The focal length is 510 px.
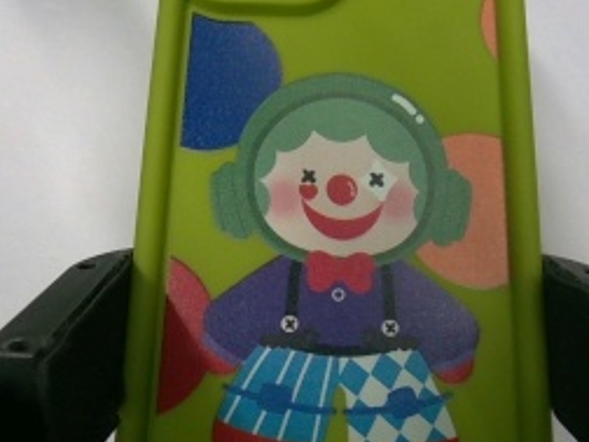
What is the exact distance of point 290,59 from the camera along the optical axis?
0.090 meters

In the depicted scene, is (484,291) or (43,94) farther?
(43,94)

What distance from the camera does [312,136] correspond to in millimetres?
86

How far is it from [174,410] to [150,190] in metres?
0.035

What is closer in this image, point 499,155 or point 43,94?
point 499,155

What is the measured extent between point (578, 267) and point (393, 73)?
43 millimetres

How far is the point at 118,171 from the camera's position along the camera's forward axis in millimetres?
146

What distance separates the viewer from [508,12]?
3.55 inches

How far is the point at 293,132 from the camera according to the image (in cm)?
8.7

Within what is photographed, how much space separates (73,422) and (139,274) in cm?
2.5

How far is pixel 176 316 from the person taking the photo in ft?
0.261

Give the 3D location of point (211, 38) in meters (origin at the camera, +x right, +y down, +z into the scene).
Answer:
(-0.015, -0.032, 0.091)

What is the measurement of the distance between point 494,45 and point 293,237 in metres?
0.049

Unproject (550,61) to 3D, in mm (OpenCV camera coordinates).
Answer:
(78, -48, 158)

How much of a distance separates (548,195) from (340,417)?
0.103 metres

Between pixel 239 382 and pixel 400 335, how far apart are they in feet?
0.085

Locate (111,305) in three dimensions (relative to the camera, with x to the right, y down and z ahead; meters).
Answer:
(-0.027, 0.012, 0.073)

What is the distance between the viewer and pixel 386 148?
8.6 centimetres

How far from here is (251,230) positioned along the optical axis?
3.26 inches

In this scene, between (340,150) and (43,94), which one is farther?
(43,94)

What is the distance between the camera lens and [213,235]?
0.083 metres
